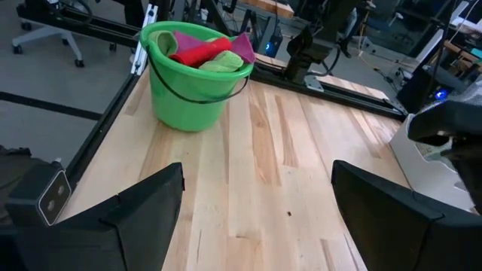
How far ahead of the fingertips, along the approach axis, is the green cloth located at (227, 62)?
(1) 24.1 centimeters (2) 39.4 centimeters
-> (1)
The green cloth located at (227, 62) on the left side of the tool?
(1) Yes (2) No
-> (1)
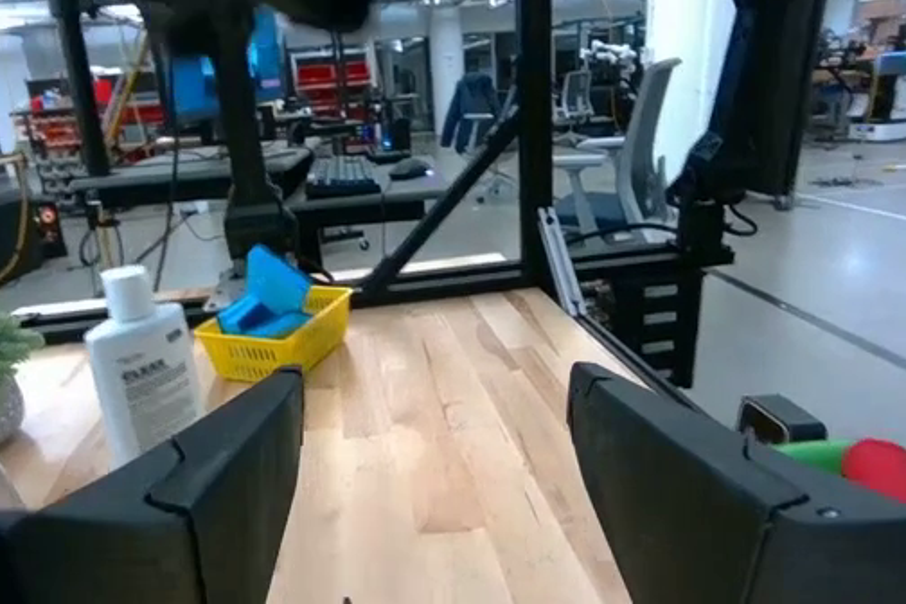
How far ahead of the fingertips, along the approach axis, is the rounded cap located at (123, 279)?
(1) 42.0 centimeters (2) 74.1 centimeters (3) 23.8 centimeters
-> (3)
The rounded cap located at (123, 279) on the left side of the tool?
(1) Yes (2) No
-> (1)
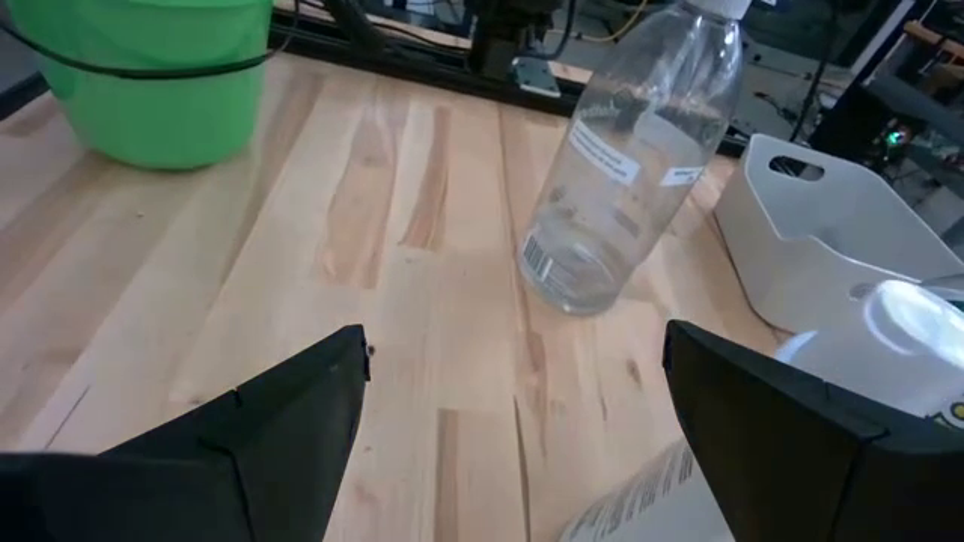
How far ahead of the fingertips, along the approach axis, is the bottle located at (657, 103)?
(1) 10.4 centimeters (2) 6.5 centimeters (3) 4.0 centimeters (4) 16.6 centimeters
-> (4)
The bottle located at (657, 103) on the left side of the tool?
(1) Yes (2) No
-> (2)
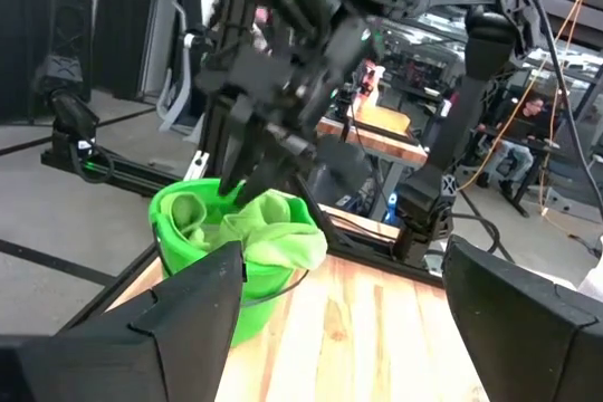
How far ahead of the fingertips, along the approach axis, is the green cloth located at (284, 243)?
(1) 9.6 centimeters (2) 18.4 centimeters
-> (2)
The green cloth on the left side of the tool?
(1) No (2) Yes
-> (2)
